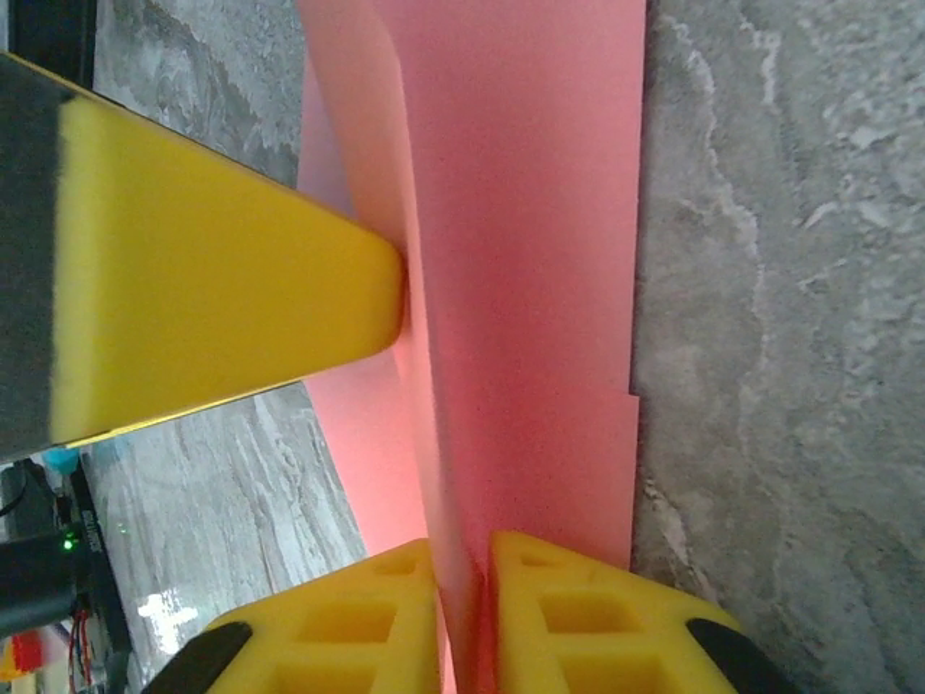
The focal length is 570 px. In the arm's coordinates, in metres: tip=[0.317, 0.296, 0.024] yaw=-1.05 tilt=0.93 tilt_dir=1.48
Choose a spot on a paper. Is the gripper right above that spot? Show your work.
Paper: pixel (483, 122)
Going straight down, the gripper lands at: (470, 561)
Error right in the image ≈ 0.002 m
Error up in the image ≈ 0.075 m
Image right, in the arm's axes = (cos(yaw), sin(yaw)) = (cos(-1.05), sin(-1.05)) = (0.498, -0.867)
Image up, in the arm's axes = (-sin(yaw), cos(yaw)) = (0.867, 0.498)
Move = error right × image right + error up × image up = 0.002 × (0.498, -0.867) + 0.075 × (0.867, 0.498) = (0.066, 0.036) m
New position = tip + move = (0.317, 0.296) + (0.066, 0.036) = (0.383, 0.332) m
Distance to move = √(0.066² + 0.036²) = 0.075 m
Lined up (within 0.02 m)? 0.075 ≥ 0.02, so no
